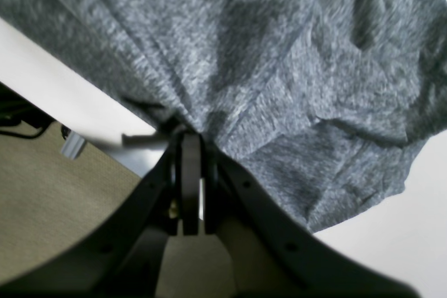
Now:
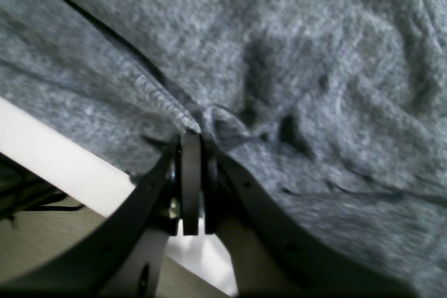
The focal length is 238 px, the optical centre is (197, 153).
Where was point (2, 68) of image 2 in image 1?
out of view
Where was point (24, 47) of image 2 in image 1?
out of view
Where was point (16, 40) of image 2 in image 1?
out of view
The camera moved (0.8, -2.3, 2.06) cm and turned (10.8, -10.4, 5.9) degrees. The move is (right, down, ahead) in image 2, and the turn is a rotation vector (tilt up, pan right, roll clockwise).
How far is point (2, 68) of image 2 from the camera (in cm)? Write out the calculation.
Same point in image 1: out of view, so can't triangulate
Depth by eye ≈ 16.0 cm
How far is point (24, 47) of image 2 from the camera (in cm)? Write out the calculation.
Same point in image 1: out of view, so can't triangulate
Depth by eye ≈ 15.7 cm
